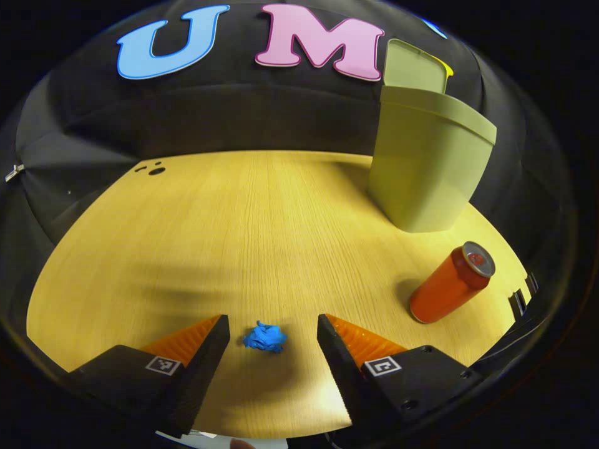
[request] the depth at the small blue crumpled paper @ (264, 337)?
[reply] 6.0 inches.
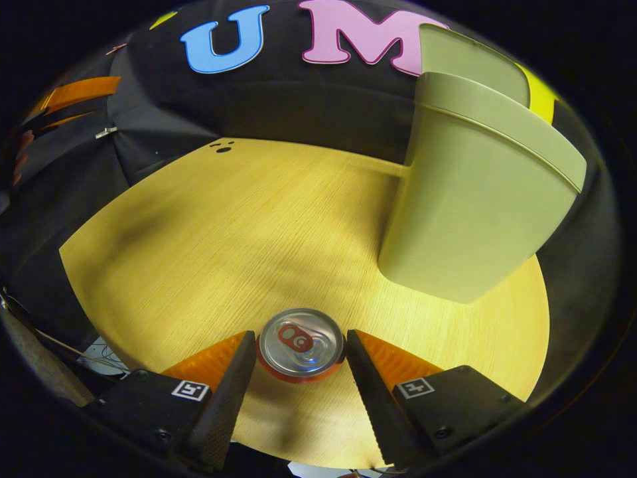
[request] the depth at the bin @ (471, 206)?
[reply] 6.3 inches.
